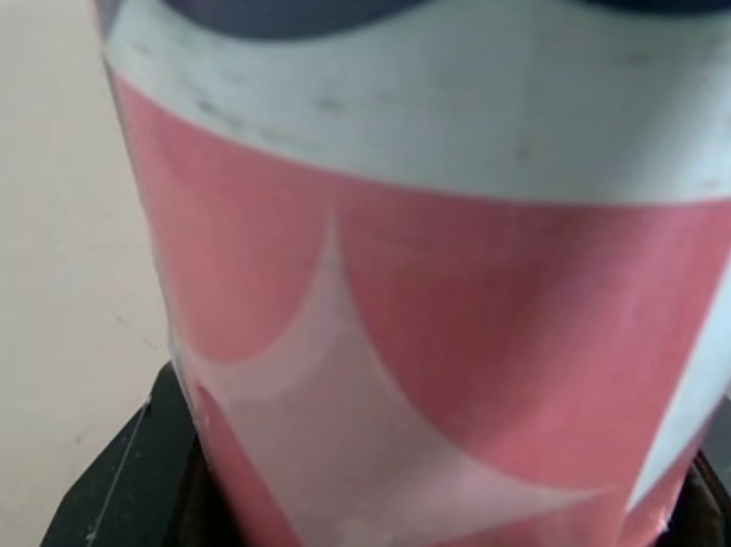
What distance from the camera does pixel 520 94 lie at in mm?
44

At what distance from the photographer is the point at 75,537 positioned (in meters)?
0.060

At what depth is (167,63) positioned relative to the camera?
50 mm

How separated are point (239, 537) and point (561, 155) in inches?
1.90

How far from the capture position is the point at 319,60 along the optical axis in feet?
0.146

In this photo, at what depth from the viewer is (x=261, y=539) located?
0.063m

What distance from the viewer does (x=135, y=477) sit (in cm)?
6.4

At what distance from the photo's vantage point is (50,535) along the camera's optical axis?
61 millimetres

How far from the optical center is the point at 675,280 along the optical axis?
2.08 inches

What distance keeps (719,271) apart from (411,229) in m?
0.026

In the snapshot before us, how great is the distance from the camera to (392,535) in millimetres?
55

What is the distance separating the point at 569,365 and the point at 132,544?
4.1 centimetres

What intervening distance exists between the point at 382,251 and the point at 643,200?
0.019 m

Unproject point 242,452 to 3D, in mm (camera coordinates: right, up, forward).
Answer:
(-11, -16, 59)

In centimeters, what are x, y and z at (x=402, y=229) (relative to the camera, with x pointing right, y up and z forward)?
(0.3, 0.3, 4.9)

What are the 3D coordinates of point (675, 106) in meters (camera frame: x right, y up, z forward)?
(0.021, 0.011, 0.045)
